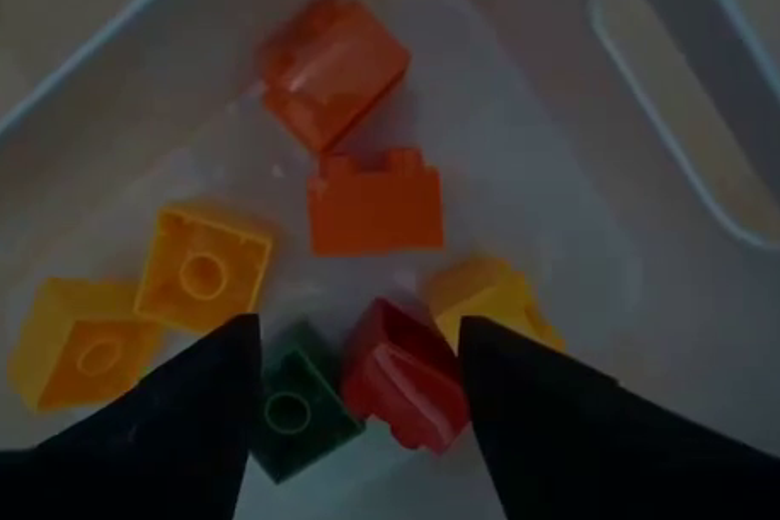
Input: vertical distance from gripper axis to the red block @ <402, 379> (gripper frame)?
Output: 2.7 cm down
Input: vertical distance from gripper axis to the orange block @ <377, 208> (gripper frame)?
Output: 1.5 cm up
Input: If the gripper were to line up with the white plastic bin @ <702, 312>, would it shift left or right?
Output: right
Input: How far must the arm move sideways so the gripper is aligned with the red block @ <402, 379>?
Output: 1.2 cm right
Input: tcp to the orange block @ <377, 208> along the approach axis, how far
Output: 3.6 cm
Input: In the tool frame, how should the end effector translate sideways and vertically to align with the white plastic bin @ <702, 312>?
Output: 10.4 cm right, 2.1 cm down
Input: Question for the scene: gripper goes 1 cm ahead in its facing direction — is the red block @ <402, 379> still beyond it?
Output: yes
